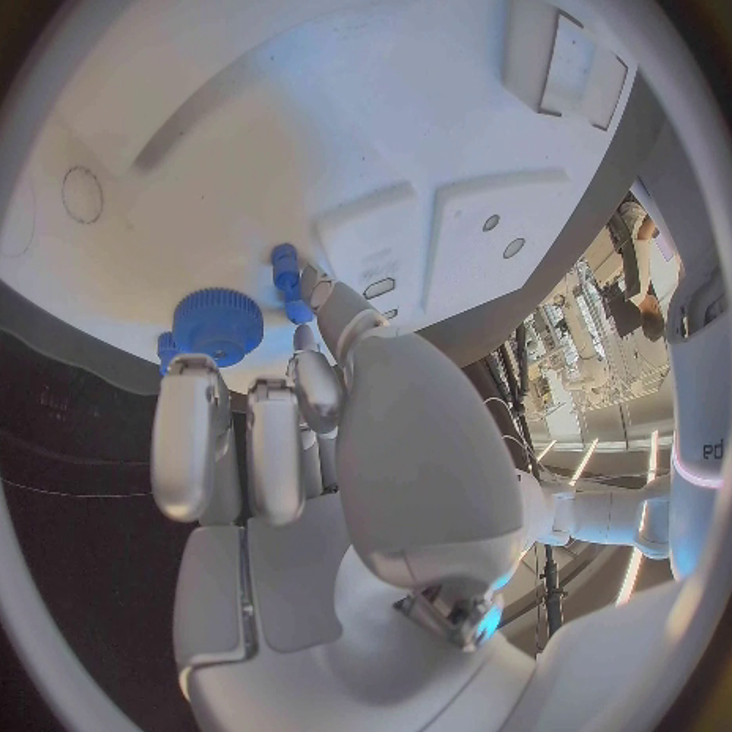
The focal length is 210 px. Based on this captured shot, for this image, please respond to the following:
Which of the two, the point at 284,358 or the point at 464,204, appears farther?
the point at 284,358

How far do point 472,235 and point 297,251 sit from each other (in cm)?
11.3

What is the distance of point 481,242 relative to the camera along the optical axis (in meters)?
0.131

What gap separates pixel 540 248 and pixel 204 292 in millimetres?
286

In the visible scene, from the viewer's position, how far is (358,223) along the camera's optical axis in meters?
0.096

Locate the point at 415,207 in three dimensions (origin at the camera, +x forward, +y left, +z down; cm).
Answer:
(9.8, -2.7, -6.7)

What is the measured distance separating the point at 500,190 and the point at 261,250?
0.456 feet

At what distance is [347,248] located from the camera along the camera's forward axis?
0.108 meters

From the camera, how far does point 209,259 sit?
0.086 meters

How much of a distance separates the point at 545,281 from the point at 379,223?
1.048 ft

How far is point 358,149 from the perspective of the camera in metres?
0.070

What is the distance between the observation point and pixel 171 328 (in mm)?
108

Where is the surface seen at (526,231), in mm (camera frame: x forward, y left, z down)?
(130, -130, -86)

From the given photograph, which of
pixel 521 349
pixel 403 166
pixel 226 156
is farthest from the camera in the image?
pixel 521 349

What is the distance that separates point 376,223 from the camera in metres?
0.099

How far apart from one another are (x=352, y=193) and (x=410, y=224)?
3.7 cm

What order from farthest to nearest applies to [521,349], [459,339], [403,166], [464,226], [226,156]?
[521,349], [459,339], [464,226], [403,166], [226,156]

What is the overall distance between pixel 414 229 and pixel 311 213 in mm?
57

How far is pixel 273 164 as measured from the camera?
64 millimetres

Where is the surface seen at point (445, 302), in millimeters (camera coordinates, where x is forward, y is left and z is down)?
(202, -80, -51)

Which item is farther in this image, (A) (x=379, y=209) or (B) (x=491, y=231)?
(B) (x=491, y=231)

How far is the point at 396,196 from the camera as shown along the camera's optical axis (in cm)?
9.2

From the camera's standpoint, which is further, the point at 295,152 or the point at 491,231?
the point at 491,231
